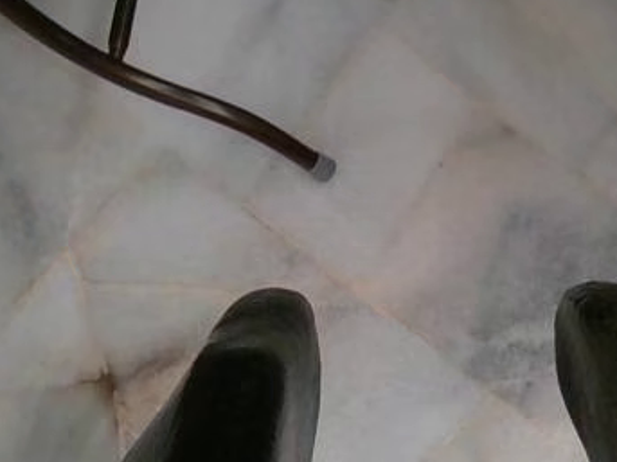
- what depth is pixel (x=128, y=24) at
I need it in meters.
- ~0.683 meters
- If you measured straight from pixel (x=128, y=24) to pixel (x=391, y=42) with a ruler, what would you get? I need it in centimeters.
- ~30.2 centimeters
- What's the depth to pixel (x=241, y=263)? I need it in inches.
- ~29.2 inches
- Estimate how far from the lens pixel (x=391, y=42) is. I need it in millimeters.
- ~837 millimeters
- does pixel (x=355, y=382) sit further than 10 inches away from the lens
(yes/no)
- yes
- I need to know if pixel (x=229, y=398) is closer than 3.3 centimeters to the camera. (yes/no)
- no
